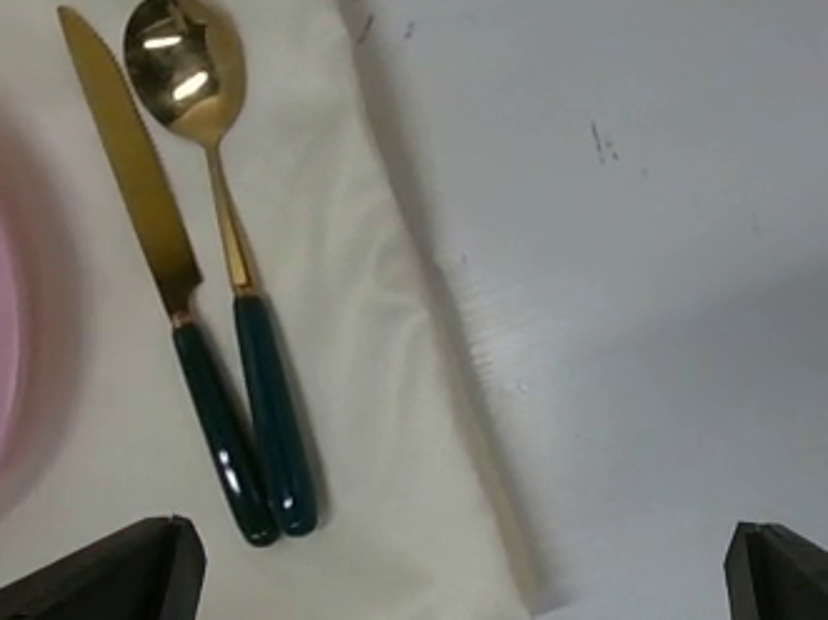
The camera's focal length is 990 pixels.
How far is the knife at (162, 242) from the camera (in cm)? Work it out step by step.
Real size ~ 19.2 cm
Endpoints: (84, 18), (269, 544)
Apparent size = sqrt((269 - 84)**2 + (544 - 18)**2) = 558 px
Depth = focal length * real size / apparent size = 990 * 19.2 / 558 = 34.1 cm
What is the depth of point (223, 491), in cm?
34.3
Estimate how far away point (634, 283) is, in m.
0.317
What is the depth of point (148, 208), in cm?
33.7
